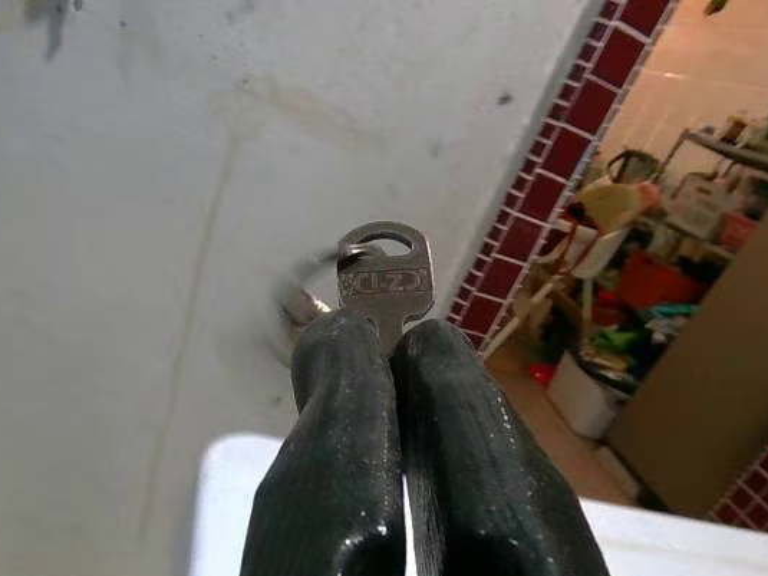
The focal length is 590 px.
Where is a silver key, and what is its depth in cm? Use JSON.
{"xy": [389, 288], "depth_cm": 11.1}
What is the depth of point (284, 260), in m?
0.649
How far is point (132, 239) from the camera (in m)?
0.616
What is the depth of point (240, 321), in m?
0.677
